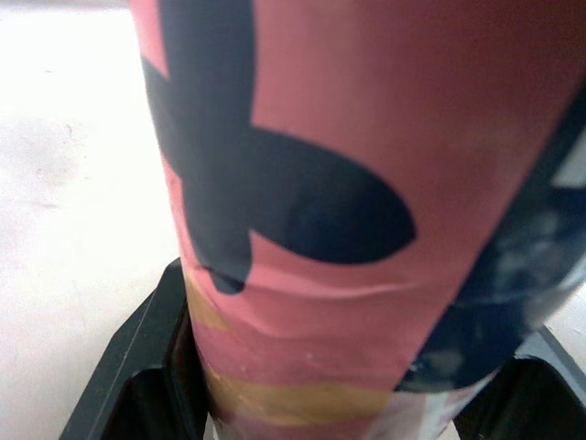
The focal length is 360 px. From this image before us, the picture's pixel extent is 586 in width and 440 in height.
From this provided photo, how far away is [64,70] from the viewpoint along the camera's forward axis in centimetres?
19.5

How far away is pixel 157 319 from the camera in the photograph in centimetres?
6.5

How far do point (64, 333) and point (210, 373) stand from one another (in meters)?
0.047

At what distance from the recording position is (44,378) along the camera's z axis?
0.079 m

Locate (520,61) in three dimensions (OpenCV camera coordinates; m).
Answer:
(0.025, -0.018, 0.040)

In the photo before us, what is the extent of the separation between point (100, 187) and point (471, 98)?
12.8 cm

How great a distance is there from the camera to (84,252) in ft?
0.355

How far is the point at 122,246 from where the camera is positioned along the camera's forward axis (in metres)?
0.112

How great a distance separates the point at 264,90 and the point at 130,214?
3.68 inches

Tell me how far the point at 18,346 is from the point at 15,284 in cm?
2.0

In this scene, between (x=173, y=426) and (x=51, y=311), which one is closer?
(x=173, y=426)

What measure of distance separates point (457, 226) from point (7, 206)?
134mm

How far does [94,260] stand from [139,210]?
0.082 ft

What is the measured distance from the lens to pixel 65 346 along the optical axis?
8.5cm

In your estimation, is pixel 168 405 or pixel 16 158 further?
pixel 16 158

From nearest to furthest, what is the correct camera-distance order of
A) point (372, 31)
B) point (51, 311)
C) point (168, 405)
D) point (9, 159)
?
point (372, 31)
point (168, 405)
point (51, 311)
point (9, 159)

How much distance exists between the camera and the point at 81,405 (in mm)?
56

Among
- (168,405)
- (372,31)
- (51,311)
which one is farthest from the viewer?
(51,311)

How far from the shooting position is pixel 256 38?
0.146 feet

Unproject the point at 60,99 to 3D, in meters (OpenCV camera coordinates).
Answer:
(-0.113, -0.058, 0.172)

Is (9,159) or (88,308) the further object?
(9,159)

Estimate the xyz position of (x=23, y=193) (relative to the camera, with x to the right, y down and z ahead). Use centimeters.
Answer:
(-9.3, -0.9, 12.2)

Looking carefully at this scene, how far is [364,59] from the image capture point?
0.042 m
